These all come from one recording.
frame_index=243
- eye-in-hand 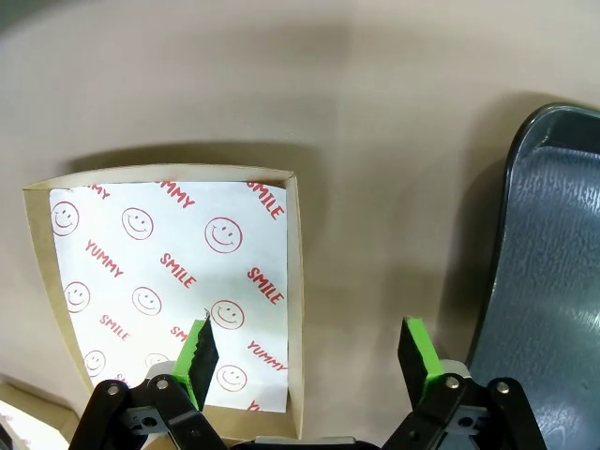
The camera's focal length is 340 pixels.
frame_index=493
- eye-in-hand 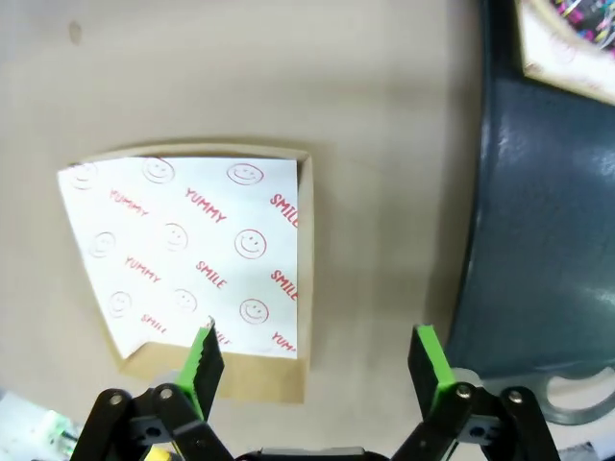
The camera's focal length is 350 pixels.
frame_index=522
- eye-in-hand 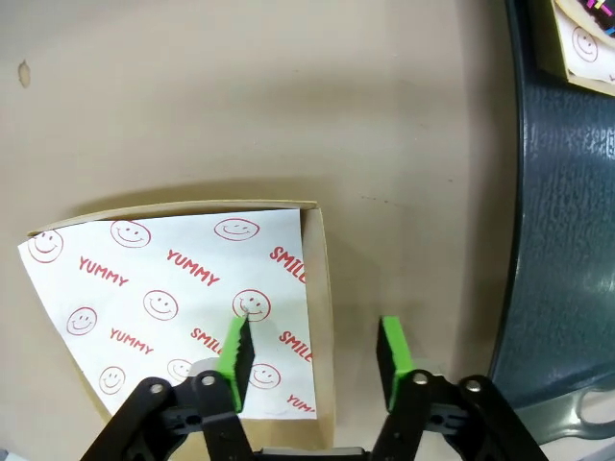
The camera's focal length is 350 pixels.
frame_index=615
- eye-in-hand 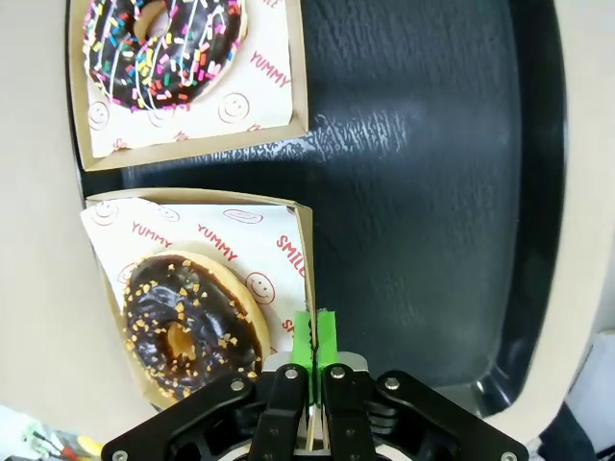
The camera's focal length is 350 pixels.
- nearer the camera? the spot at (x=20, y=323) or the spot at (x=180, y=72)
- the spot at (x=180, y=72)
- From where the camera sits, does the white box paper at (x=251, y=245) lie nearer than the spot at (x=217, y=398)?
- no
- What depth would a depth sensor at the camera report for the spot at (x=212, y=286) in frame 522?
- 0.148 m
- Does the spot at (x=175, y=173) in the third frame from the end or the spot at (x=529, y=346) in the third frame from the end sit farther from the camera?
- the spot at (x=529, y=346) in the third frame from the end
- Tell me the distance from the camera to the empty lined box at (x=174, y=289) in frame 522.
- 0.148 m
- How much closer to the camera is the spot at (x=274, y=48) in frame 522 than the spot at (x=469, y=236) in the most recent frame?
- 0.076 m
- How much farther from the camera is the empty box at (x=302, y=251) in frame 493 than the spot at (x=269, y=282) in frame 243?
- 0.026 m
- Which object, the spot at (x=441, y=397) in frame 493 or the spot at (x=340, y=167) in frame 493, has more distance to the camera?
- the spot at (x=340, y=167) in frame 493
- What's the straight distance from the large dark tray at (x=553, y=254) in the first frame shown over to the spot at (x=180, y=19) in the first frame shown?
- 0.207 m
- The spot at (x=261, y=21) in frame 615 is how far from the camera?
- 0.157 m
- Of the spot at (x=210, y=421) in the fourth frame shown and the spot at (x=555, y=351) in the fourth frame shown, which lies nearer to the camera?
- the spot at (x=210, y=421) in the fourth frame shown
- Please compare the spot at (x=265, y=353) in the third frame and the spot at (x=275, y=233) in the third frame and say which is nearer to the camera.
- the spot at (x=275, y=233) in the third frame
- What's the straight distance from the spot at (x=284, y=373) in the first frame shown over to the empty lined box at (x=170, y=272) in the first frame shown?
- 0.082 m
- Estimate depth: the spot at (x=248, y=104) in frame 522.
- 0.128 m
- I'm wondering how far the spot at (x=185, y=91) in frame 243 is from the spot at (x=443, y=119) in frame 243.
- 0.108 m
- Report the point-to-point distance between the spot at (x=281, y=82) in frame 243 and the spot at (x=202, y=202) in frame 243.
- 0.060 m
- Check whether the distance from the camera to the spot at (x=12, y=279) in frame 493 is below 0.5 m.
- yes
